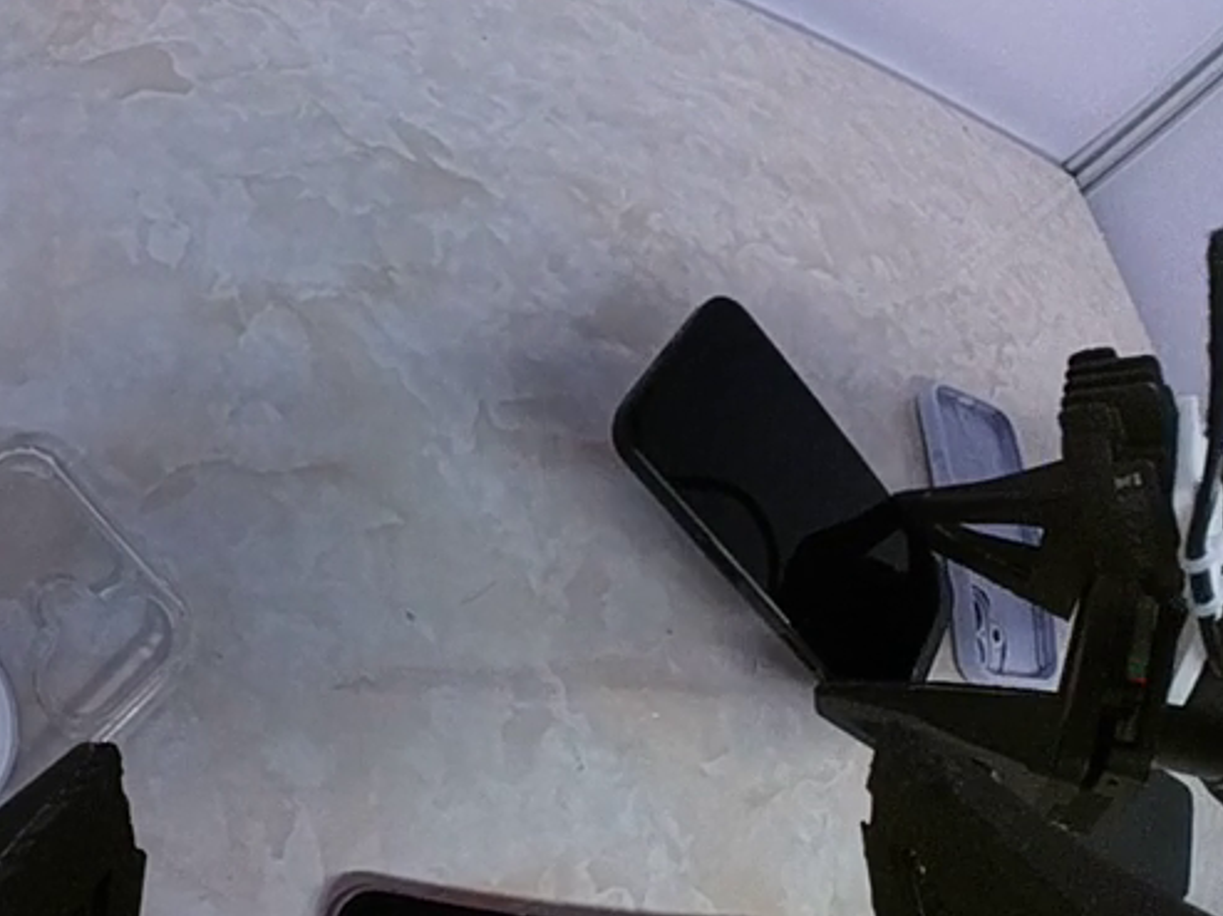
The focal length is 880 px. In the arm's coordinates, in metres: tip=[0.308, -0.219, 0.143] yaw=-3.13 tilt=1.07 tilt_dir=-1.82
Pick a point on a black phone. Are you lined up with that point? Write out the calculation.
Black phone: pixel (725, 435)
Where the gripper would land if lowered straight down: (269, 818)
Gap right in the image: about 0.110 m
Gap up in the image: about 0.105 m
Image right, in the arm's axes = (cos(yaw), sin(yaw)) = (cos(-3.13), sin(-3.13)) = (-1.000, -0.012)
Image up, in the arm's axes = (-sin(yaw), cos(yaw)) = (0.012, -1.000)
Move = gap right * image right + gap up * image up = 0.110 * (-1.000, -0.012) + 0.105 * (0.012, -1.000) = (-0.109, -0.106) m
Target = tip + move = (0.308, -0.219) + (-0.109, -0.106) = (0.199, -0.325) m
Distance to move = sqrt((-0.109)^2 + (-0.106)^2) = 0.152 m
Lined up (within 0.02 m)? 0.152 >= 0.02, so no
